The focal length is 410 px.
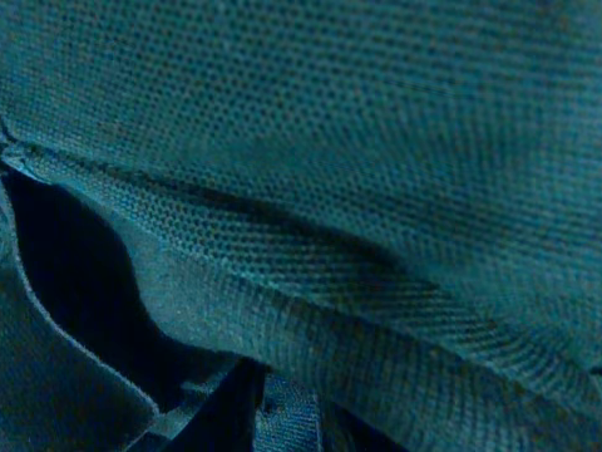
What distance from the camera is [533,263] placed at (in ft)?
0.218

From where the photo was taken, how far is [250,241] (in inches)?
2.87

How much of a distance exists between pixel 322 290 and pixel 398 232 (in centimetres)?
1.7

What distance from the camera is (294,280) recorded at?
0.072 metres

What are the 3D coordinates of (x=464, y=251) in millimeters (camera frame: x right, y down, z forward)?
(28, 4, 69)

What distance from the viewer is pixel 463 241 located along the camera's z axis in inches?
2.71

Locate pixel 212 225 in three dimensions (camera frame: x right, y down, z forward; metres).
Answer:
(-0.016, 0.000, 0.073)

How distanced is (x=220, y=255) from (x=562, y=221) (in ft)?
0.185

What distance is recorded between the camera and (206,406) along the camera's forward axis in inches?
2.59

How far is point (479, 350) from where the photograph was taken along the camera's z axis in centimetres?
7.0

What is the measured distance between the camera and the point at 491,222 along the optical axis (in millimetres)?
67

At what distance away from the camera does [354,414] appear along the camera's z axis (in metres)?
0.064

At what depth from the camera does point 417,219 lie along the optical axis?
70 millimetres

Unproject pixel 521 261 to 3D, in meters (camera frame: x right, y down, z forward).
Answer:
(0.036, 0.006, 0.066)
